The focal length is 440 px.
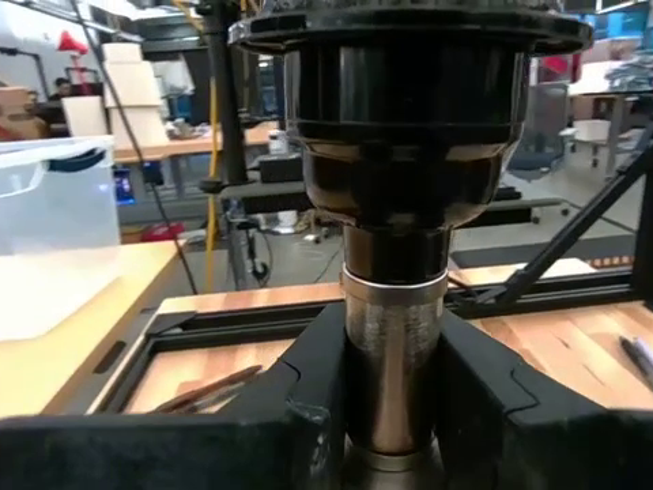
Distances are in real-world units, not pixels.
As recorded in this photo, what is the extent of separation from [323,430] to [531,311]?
0.589m

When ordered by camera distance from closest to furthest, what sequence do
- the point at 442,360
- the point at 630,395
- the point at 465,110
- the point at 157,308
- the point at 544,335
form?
1. the point at 465,110
2. the point at 442,360
3. the point at 630,395
4. the point at 544,335
5. the point at 157,308

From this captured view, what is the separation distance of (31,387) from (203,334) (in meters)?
0.175

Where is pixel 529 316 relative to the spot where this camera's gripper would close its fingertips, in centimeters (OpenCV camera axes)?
(24.7, 7.2, 44.5)

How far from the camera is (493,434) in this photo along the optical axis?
0.204 ft

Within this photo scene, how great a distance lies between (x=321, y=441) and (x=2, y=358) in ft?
1.964

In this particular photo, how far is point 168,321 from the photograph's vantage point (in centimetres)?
58.0

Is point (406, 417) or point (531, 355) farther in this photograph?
point (531, 355)

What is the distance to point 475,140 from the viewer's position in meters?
0.063

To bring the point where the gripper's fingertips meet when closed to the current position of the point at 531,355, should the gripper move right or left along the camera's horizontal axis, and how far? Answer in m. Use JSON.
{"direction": "right", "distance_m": 0.214}

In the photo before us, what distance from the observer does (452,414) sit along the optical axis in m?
0.079

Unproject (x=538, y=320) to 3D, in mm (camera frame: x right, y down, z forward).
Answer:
(271, 97, 545)

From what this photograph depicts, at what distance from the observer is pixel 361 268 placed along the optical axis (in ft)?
0.254

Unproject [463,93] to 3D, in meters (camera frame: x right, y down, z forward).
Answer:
(0.019, -0.021, 0.061)

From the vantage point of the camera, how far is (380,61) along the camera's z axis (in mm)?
60

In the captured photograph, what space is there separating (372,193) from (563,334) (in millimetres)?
539

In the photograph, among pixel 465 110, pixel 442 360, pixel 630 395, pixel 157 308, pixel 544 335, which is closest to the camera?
pixel 465 110

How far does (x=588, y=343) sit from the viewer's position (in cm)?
49.4

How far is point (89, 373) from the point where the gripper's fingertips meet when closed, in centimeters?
49.8

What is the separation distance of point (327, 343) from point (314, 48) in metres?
0.049

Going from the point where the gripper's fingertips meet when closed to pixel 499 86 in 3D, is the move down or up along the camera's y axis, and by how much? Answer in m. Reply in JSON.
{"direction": "up", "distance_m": 0.043}

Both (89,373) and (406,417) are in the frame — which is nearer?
(406,417)

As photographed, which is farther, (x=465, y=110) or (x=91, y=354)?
(x=91, y=354)

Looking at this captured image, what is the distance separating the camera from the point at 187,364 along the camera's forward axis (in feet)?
1.649

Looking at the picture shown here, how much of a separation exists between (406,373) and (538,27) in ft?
0.192

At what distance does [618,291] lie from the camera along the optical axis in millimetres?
573

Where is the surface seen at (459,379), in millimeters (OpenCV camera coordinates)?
(23, 23, 75)
